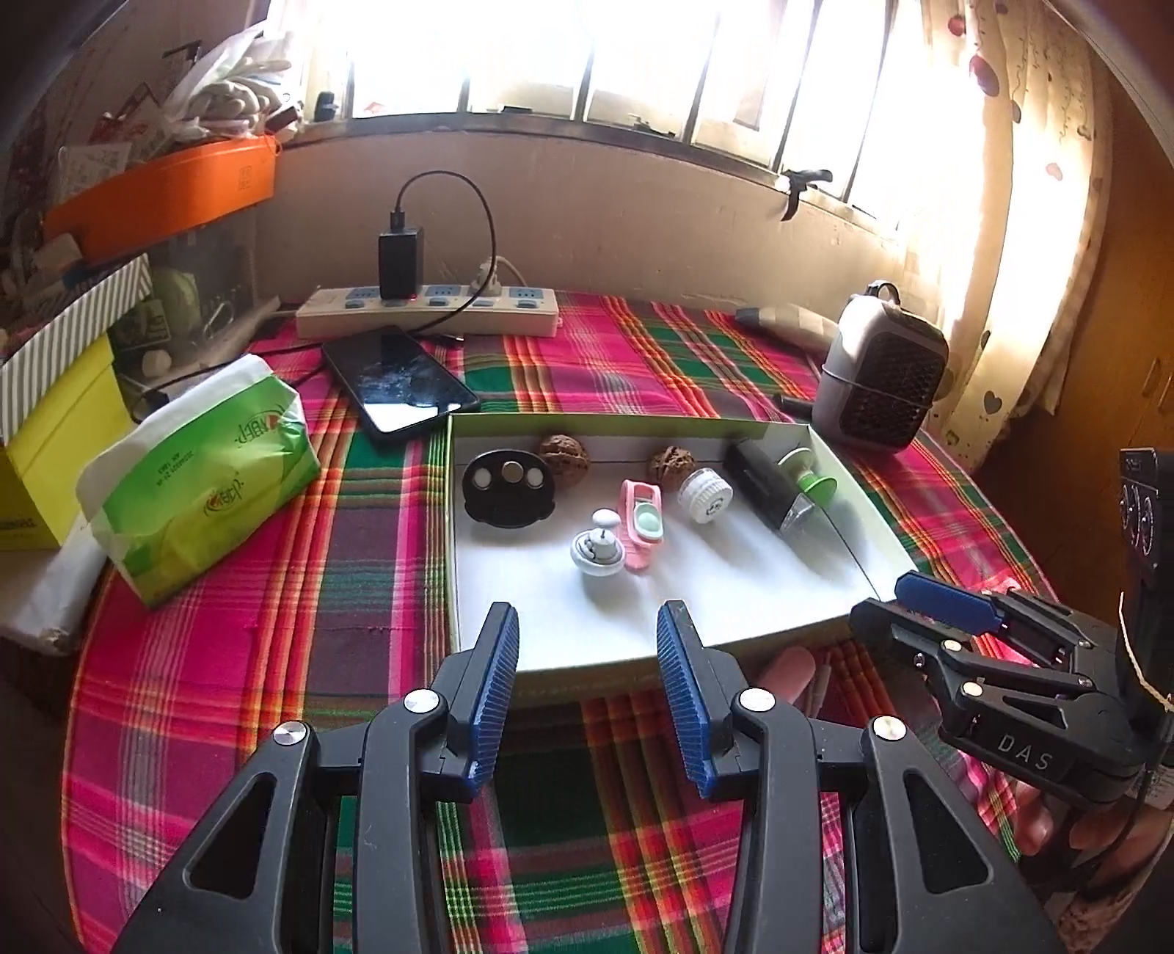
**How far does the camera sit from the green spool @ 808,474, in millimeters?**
About 265 mm.

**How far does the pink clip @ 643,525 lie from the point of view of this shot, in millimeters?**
Somewhere near 211 mm.

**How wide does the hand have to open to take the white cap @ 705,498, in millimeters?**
Probably around 28 mm.

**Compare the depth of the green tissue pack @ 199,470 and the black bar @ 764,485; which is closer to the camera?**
The green tissue pack, it seems.

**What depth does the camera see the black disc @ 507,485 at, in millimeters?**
I'd say 221 mm.

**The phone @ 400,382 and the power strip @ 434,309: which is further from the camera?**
the power strip

